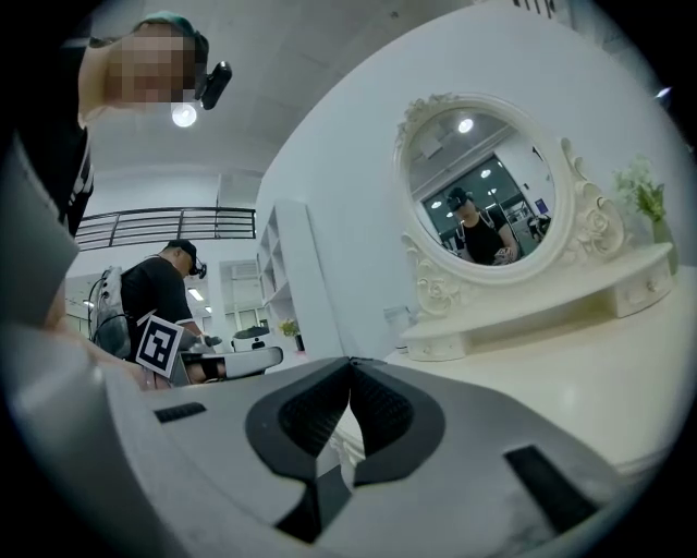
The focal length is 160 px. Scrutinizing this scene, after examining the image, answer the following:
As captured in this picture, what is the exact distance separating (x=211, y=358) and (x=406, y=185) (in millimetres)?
725

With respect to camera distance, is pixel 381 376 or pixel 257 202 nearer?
pixel 381 376

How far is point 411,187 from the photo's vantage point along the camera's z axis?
58.0 cm

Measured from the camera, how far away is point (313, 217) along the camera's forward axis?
1.220 meters

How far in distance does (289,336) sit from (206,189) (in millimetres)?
4659

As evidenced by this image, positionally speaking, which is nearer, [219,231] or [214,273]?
[214,273]

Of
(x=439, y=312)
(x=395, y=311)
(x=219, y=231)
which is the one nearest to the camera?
(x=439, y=312)

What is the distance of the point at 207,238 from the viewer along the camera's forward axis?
2.801m

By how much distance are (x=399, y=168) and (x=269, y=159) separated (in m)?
5.166

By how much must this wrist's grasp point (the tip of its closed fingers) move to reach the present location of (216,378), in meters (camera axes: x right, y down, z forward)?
(-0.160, 0.077, 0.046)

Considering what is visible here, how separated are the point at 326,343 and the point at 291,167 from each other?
5.874 feet

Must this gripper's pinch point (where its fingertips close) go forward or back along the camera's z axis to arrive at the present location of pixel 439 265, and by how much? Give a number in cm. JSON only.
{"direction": "forward", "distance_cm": 38.0}

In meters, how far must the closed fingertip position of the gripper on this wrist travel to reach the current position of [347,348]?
0.980

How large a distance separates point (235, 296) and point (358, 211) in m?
4.157

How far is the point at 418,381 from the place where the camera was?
6.8cm

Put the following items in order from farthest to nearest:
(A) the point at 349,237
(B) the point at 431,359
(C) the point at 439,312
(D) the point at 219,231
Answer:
(D) the point at 219,231 → (A) the point at 349,237 → (C) the point at 439,312 → (B) the point at 431,359

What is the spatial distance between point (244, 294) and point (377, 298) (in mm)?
4120

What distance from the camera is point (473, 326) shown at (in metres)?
0.322

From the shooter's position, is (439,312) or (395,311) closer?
(439,312)

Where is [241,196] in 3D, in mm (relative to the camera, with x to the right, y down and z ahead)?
(-2943, -2153, 3778)

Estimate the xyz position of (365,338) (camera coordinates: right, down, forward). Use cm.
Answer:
(9.2, 34.9, 87.0)

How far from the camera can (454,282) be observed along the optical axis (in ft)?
1.525

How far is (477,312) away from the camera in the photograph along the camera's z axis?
410 mm

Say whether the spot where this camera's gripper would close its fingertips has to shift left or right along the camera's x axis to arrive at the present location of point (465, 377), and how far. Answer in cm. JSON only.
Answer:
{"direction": "right", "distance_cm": 25.8}

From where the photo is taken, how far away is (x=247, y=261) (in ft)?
9.604

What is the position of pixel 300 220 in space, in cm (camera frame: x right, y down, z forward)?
(-37.7, -42.3, 120.9)

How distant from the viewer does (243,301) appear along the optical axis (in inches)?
147.50
